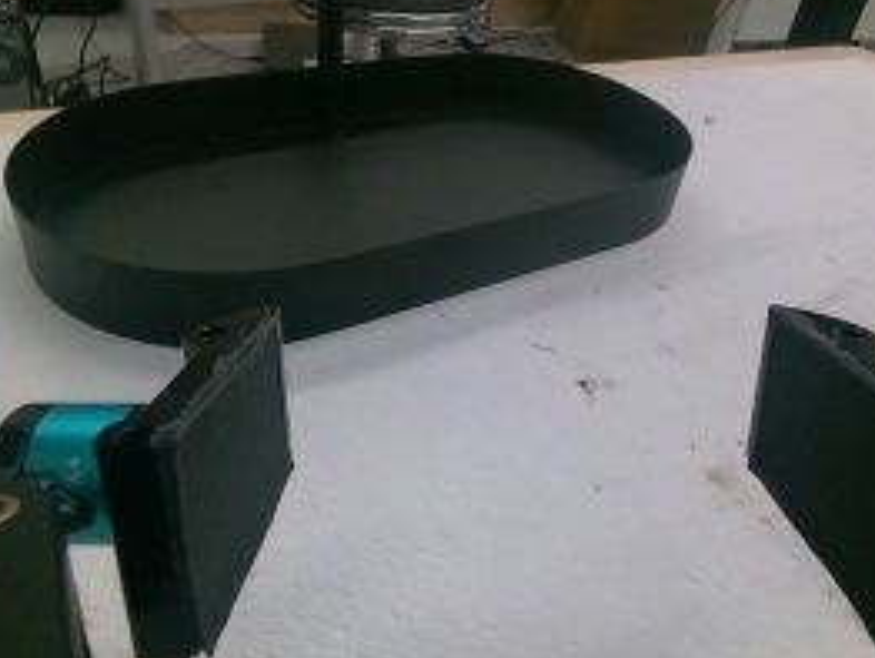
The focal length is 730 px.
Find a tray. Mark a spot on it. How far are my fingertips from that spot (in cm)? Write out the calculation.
Where the fingertips would meet: at (519, 395), depth ~ 11.4 cm
Tray: at (345, 182), depth ~ 33.1 cm
Forward = object depth - fingertip depth = 33.1 - 11.4 = 21.7 cm
Right of the fingertips ~ -6.1 cm
Down from the fingertips ~ -8.3 cm
Total distance = sqrt(forward**2 + right**2 + down**2) = sqrt(21.7**2 + (-6.1)**2 + (-8.3)**2) = 24.0 cm
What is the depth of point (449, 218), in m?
0.316
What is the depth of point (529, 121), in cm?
40.5
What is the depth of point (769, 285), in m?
0.306
